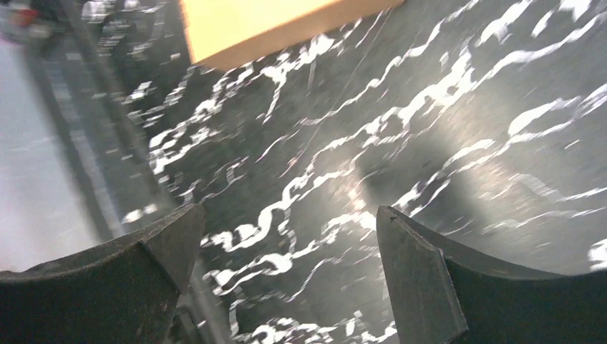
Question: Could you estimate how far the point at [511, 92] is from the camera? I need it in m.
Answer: 0.221m

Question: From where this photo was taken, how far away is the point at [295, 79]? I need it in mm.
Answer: 290mm

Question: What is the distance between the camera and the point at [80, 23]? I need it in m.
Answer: 0.413m

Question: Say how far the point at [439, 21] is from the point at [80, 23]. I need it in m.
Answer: 0.450m

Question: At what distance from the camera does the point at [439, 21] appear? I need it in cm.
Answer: 23.8cm

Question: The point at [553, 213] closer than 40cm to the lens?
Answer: yep

